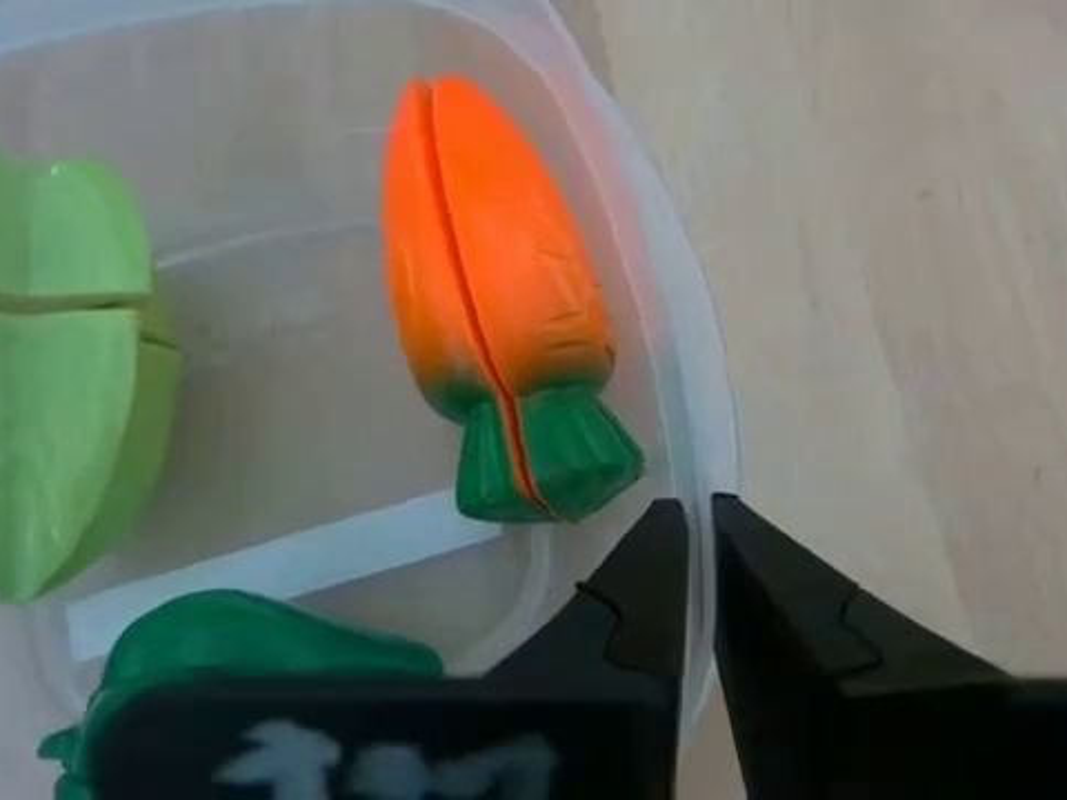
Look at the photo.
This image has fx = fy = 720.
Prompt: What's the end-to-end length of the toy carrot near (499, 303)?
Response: Around 0.082 meters.

